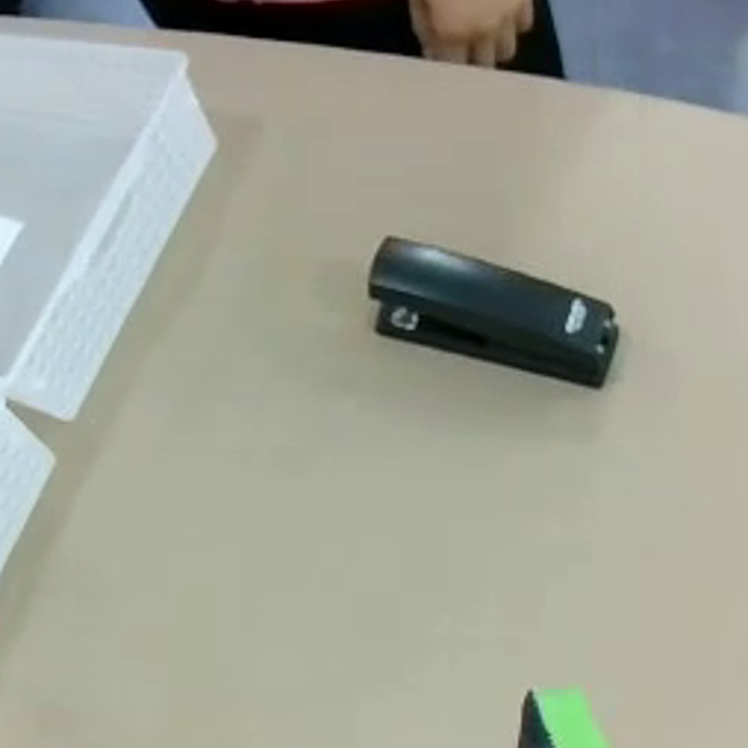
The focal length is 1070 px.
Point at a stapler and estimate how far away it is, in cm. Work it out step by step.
Pixel: (496, 313)
Edges: (370, 281), (616, 342)
Apparent size = sqrt((616 - 370)^2 + (342 - 281)^2) = 253 px
Physical size: about 11.7 cm
Depth = focal length * physical size / apparent size = 1070 * 11.7 / 253 = 49.5 cm
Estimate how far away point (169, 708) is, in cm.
50.3
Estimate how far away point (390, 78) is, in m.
0.599
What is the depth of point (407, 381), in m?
0.521
